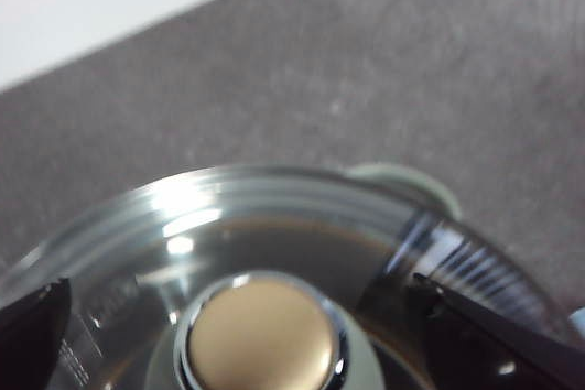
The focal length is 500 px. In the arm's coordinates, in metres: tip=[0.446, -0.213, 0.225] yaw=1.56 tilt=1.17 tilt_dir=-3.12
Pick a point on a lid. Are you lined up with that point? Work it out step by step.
Lid: at (145, 251)
Going straight down, the gripper lands at: (244, 318)
Offset right in the picture ≈ -0.049 m
Offset up in the picture ≈ 0.067 m
Picture right, in the arm's axes = (cos(yaw), sin(yaw)) = (cos(1.56), sin(1.56)) = (0.011, 1.000)
Picture up, in the arm's axes = (-sin(yaw), cos(yaw)) = (-1.000, 0.011)
Move = offset right × picture right + offset up × picture up = -0.049 × (0.011, 1.000) + 0.067 × (-1.000, 0.011) = (-0.068, -0.048) m
Goal = tip + move = (0.446, -0.213) + (-0.068, -0.048) = (0.378, -0.261) m
Distance to move = √((-0.068)² + (-0.048)²) = 0.083 m
Lined up (within 0.02 m)? 0.083 ≥ 0.02, so no
